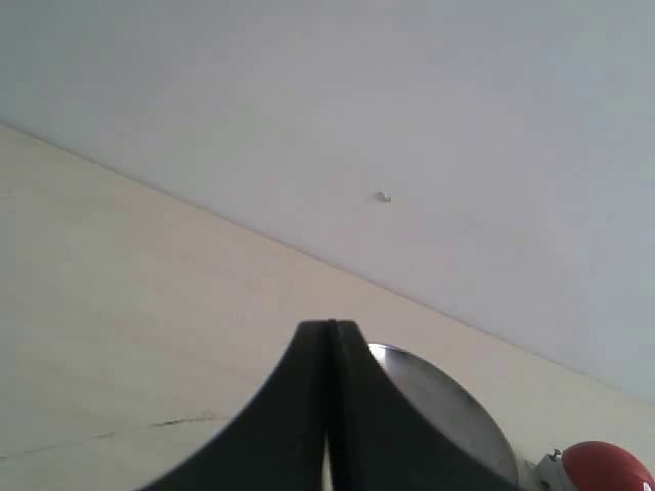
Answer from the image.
Locate the red button with one point.
(606, 470)
How much distance separates the camera from the surface at (500, 141)? [inches] Leave out the unit.
25.2
distance from camera to the surface at (553, 380)? [inches] Leave out the unit.
28.7
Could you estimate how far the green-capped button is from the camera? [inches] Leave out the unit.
Not in this picture
